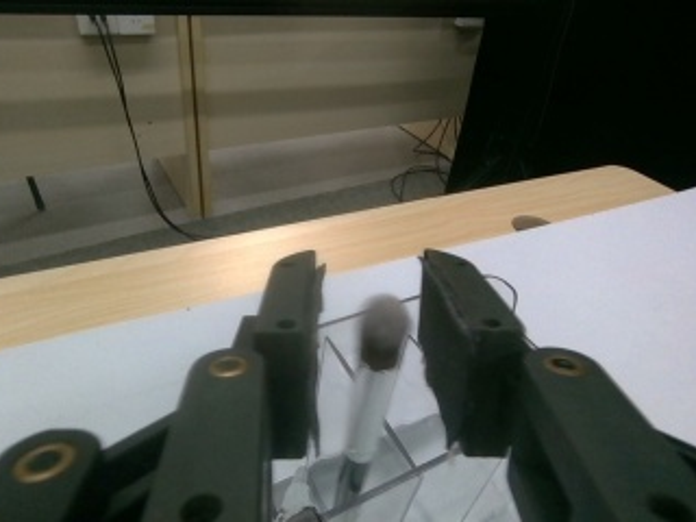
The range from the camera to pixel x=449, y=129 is eighty-two inches.
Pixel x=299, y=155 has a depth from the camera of eighty inches.
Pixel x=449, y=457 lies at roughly five inches from the camera.
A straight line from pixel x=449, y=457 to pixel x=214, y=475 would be four inches long.
